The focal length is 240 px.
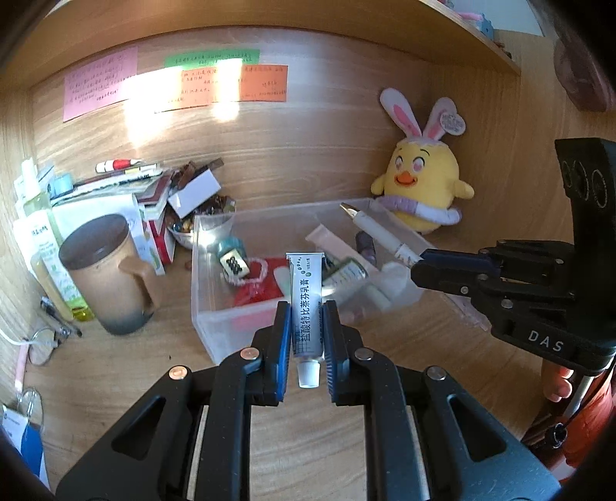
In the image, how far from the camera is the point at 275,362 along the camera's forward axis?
0.254ft

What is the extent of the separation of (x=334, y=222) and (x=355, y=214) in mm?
184

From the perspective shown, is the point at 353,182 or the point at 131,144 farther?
the point at 353,182

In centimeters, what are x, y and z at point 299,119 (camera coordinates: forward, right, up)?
(35.2, -1.4, 21.6)

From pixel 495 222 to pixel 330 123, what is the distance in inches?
13.70

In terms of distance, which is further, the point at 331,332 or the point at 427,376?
the point at 331,332

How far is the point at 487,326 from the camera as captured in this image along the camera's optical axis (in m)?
0.090

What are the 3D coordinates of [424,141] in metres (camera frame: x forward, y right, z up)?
(0.354, 0.207, 0.191)

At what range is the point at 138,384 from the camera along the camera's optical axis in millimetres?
158

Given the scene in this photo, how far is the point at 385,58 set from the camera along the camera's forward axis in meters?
0.320

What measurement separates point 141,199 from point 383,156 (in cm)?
44.0

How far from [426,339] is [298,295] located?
19.0 cm

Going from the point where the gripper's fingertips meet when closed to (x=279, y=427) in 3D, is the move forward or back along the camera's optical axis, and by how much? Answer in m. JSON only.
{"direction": "forward", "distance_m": 0.023}

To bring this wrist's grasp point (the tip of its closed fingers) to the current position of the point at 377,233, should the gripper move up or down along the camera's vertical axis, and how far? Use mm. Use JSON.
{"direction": "up", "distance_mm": 45}

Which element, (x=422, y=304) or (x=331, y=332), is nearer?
(x=331, y=332)

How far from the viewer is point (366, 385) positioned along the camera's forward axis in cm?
6.9

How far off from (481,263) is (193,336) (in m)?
0.266

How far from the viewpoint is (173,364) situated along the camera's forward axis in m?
0.187

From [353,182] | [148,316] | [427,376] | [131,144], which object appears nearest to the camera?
[427,376]

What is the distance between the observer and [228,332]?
6.80 inches

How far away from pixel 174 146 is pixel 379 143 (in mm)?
377

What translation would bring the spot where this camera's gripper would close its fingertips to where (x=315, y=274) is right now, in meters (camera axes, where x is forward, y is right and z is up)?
(0.002, 0.005, 0.020)

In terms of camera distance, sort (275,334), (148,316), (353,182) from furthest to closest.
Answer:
(353,182), (148,316), (275,334)

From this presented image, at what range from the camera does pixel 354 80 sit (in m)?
0.336

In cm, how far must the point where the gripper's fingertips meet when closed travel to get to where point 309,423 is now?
11.4

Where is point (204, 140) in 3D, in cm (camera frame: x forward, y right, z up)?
(31.5, -16.1, 16.9)

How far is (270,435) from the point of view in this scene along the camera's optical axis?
0.146 metres
